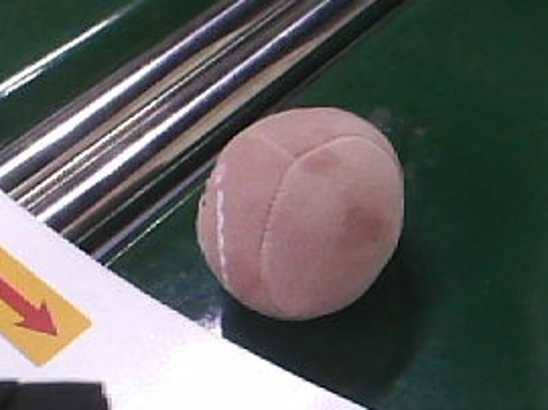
Side to side, the width of the plush at (301, 201) is about 7.9 centimeters.
